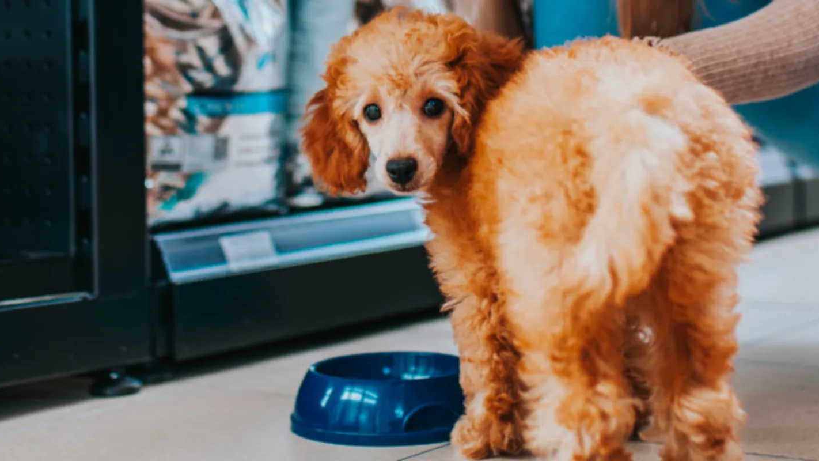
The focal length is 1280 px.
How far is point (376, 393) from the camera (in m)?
1.488
